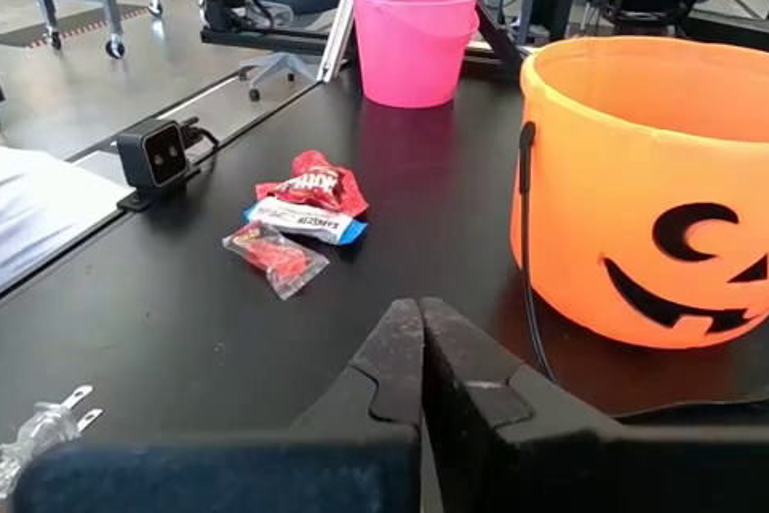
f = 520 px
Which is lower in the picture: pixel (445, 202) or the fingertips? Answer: The fingertips are lower in the picture.
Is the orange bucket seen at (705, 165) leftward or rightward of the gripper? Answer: I'm going with right.
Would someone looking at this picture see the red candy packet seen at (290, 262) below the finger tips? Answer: Nope.
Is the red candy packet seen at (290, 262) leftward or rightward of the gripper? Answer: I'm going with left.
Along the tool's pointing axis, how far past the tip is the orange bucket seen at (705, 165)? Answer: The orange bucket seen at (705, 165) is 109 millimeters ahead.
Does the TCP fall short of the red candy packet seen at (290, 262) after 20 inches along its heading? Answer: nope
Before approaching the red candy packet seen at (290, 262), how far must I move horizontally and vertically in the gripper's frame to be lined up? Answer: To line the gripper up with the red candy packet seen at (290, 262) in its own frame, it should move 59 millimeters to the left and 76 millimeters down.
